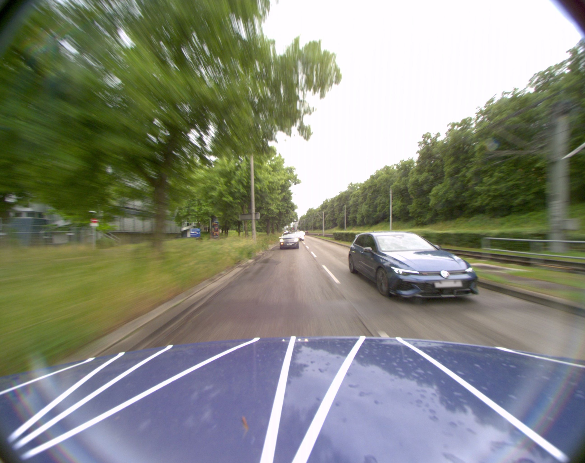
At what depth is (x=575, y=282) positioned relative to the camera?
506 cm

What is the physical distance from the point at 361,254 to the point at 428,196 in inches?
1710

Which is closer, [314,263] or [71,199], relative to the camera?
[71,199]

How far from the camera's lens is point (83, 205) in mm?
5787

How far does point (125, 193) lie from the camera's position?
861cm

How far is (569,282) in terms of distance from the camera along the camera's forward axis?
5039mm

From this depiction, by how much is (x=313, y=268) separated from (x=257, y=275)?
2318mm

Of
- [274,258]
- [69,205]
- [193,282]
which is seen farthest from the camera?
[274,258]

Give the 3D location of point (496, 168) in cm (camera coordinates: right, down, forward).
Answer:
(2740, -873, 2777)

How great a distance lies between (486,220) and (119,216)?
129 ft

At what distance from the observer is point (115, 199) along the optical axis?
27.8 feet

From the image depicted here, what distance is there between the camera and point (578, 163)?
2060 cm

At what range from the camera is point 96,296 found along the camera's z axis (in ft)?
9.90

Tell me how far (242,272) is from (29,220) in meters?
29.9

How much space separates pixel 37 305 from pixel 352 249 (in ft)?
21.5

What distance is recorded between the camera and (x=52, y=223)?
2322cm

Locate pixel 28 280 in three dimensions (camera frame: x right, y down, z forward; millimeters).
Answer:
(-4726, 832, 3662)

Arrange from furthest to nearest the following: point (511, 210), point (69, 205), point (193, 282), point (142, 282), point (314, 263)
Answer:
point (511, 210) > point (314, 263) > point (69, 205) > point (193, 282) > point (142, 282)

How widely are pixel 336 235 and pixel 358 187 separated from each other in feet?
181

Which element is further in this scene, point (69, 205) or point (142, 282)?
point (69, 205)

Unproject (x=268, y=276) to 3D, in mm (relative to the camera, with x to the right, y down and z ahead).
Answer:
(-945, 1603, 7783)

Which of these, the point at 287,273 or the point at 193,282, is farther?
the point at 287,273

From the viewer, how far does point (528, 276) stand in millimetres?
5640
